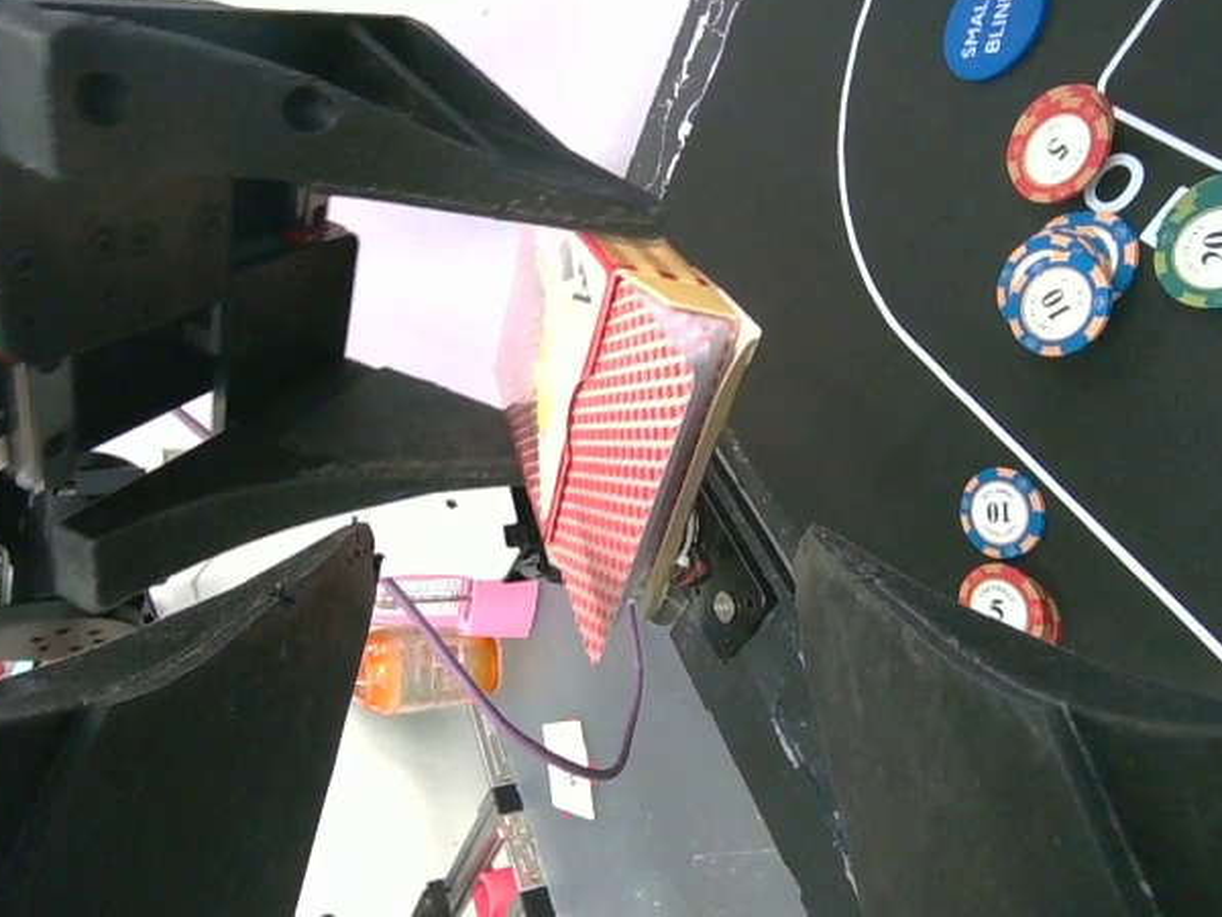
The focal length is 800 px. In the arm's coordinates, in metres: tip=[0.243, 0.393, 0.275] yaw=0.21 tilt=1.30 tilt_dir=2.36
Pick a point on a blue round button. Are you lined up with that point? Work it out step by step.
Blue round button: at (998, 15)
Where the gripper would land, going straight down: (608, 541)
Gap right in the picture ~ -0.083 m (as if seen from straight overhead; perspective puts the point's pixel right of the landing spot)
Gap up in the picture ~ 0.219 m
Picture right, in the arm's axes = (cos(yaw), sin(yaw)) = (cos(0.21), sin(0.21)) = (0.978, 0.208)
Picture up, in the arm's axes = (-sin(yaw), cos(yaw)) = (-0.208, 0.978)
Move = gap right * picture right + gap up * picture up = -0.083 * (0.978, 0.208) + 0.219 * (-0.208, 0.978) = (-0.127, 0.197) m
Goal = tip + move = (0.243, 0.393) + (-0.127, 0.197) = (0.116, 0.590) m
Distance to move = sqrt((-0.127)**2 + 0.197**2) = 0.234 m
Lined up (within 0.02 m)? 0.234 >= 0.02, so no
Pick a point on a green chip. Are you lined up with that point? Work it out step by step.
Green chip: at (1196, 259)
Where the gripper would land, going straight down: (608, 541)
Gap right in the picture ~ -0.010 m (as if seen from straight overhead; perspective puts the point's pixel right of the landing spot)
Gap up in the picture ~ 0.090 m
Picture right, in the arm's axes = (cos(yaw), sin(yaw)) = (cos(0.21), sin(0.21)) = (0.978, 0.208)
Picture up, in the arm's axes = (-sin(yaw), cos(yaw)) = (-0.208, 0.978)
Move = gap right * picture right + gap up * picture up = -0.010 * (0.978, 0.208) + 0.090 * (-0.208, 0.978) = (-0.028, 0.086) m
Goal = tip + move = (0.243, 0.393) + (-0.028, 0.086) = (0.215, 0.479) m
Distance to move = sqrt((-0.028)**2 + 0.086**2) = 0.090 m
Lined up (within 0.02 m)? 0.090 >= 0.02, so no
